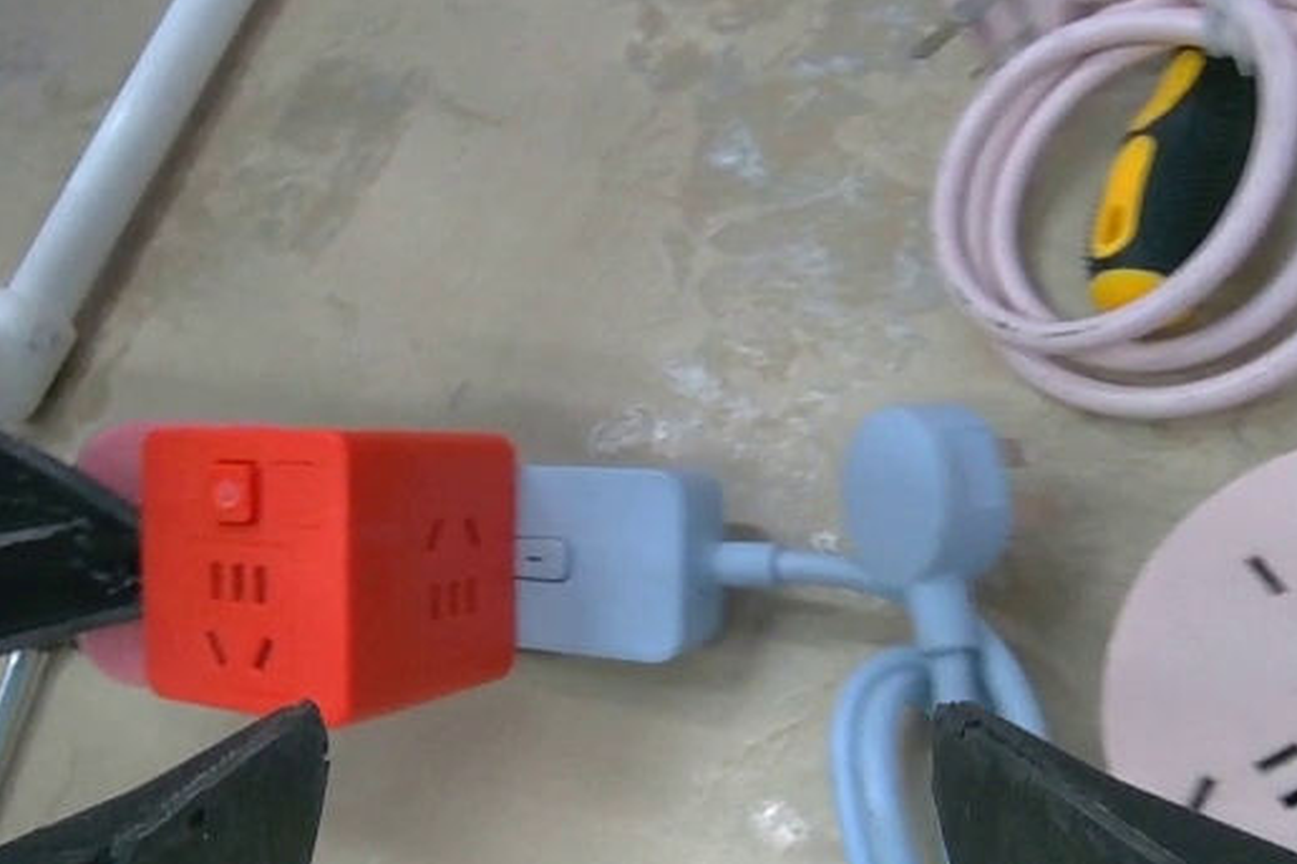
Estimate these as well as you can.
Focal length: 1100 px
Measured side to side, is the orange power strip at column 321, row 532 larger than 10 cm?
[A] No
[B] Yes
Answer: A
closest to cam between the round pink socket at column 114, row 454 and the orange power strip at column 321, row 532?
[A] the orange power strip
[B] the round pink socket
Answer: A
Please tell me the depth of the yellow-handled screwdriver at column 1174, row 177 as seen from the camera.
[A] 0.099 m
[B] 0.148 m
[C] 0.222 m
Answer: C
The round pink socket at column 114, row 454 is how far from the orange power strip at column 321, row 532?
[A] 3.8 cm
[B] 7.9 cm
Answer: B
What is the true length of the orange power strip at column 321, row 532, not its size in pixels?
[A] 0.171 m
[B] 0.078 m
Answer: B
